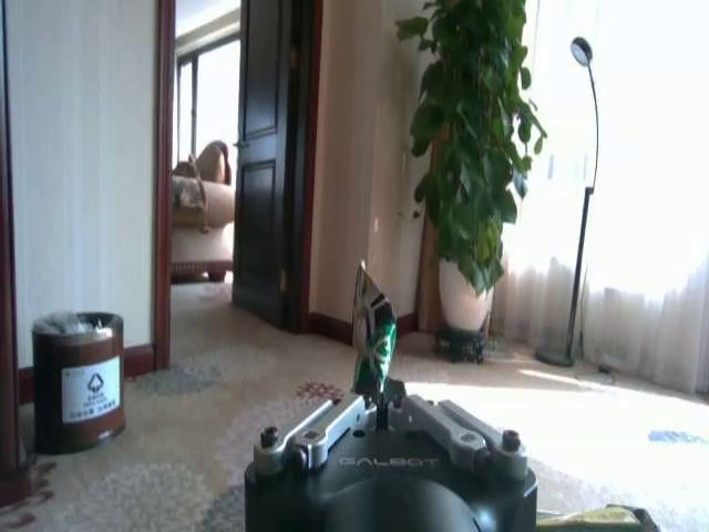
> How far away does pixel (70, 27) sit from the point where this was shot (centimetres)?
123.8 cm
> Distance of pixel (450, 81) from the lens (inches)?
76.5 in
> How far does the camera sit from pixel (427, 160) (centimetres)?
245.0 cm
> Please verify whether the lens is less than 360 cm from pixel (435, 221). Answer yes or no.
Yes
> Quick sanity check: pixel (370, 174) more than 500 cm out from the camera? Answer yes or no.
No
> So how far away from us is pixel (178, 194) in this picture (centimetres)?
306.0 cm
